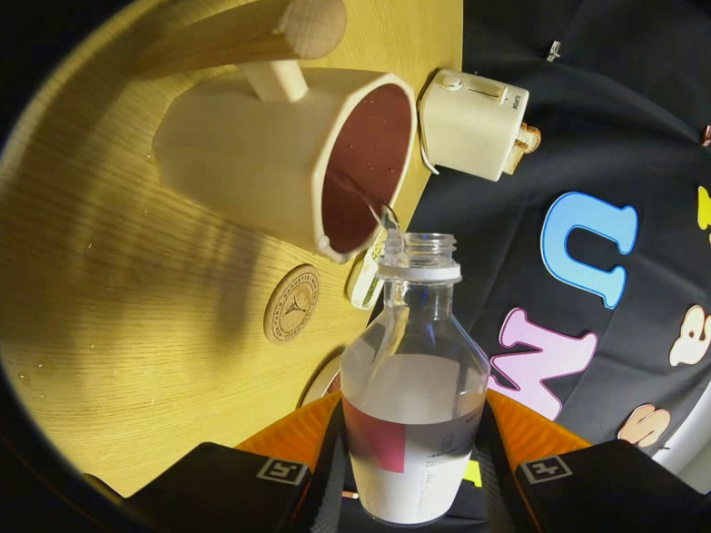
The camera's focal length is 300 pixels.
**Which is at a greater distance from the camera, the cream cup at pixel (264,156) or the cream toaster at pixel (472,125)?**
cream toaster

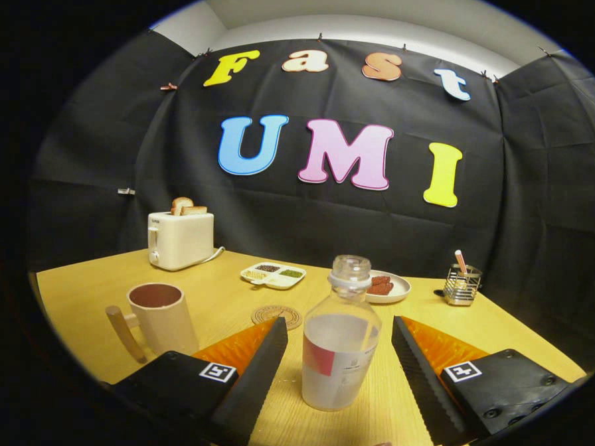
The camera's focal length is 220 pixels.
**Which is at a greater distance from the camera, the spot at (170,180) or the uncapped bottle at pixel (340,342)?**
spot at (170,180)

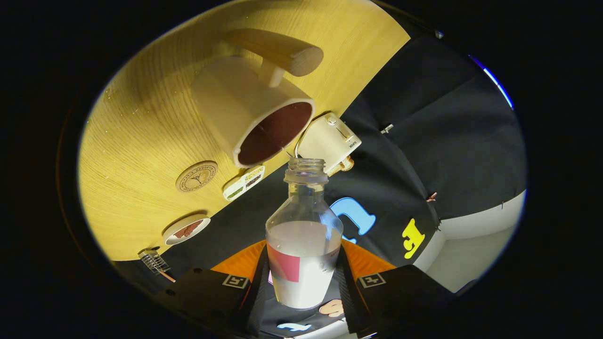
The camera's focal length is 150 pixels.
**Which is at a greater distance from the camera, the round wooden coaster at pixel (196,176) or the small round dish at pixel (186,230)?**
small round dish

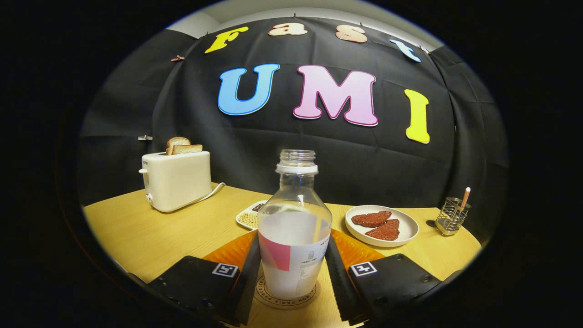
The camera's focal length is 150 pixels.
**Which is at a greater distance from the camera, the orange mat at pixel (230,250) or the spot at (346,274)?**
orange mat at pixel (230,250)

